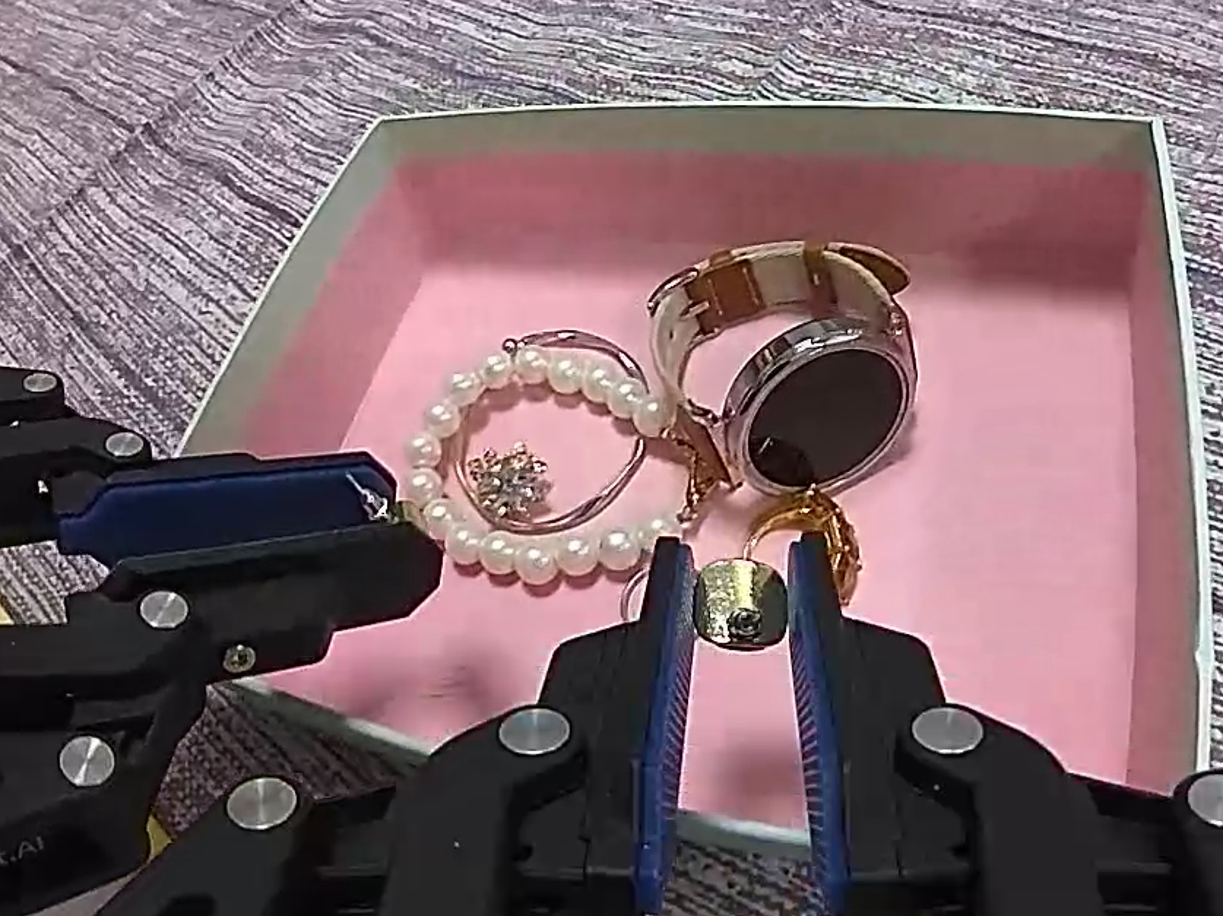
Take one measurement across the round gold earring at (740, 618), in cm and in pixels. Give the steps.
Physical size ≈ 1.3 cm
Edge pixels: (740, 558), (740, 652)
Apparent size = 652 - 558 = 94 px
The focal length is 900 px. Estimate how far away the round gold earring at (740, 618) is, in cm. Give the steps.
Distance = focal length × physical size / apparent size = 900 × 1.3 / 94 = 12.4 cm
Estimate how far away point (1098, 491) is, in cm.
17.9
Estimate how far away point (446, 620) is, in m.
0.186
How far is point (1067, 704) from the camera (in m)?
0.153
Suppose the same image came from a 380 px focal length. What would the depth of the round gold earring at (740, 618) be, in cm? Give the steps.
Distance = focal length × physical size / apparent size = 380 × 1.3 / 94 = 5.3 cm
